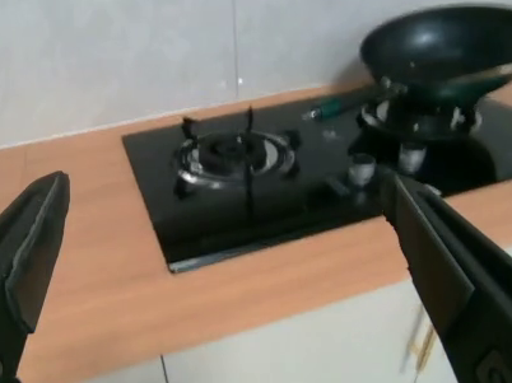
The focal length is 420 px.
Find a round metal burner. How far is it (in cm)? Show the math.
Location: (217, 155)
Endpoints: (178, 165), (291, 151)
Span in pixels = √((291 − 178)² + (165 − 151)²) = 114 px
True span ≈ 20.4 cm
Distance = focal length × true span ÷ span in pixels = 420 × 20.4 ÷ 114 = 75.2 cm
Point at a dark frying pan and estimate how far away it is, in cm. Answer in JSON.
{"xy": [446, 43], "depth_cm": 75.8}
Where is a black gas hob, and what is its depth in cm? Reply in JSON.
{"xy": [254, 176], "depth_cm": 68.4}
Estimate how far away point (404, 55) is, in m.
0.772
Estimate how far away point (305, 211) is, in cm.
60.0
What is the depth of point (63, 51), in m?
0.838
